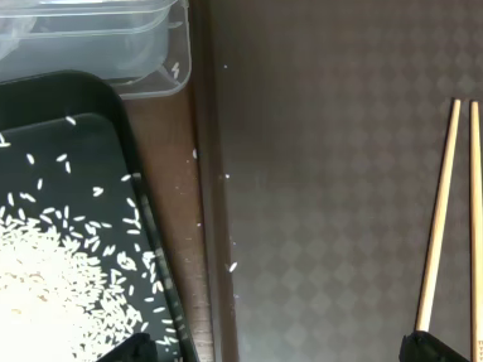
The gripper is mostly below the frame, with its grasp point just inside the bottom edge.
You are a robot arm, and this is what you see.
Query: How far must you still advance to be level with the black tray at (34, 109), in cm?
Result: About 14.8 centimeters.
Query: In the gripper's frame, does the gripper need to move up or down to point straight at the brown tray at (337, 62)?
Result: The gripper should go up.
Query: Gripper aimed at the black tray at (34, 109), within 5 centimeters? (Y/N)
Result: N
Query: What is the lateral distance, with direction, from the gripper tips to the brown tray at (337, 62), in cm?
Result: Probably 4.1 centimeters right.
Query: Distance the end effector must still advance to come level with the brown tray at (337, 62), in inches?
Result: Around 8.6 inches forward.
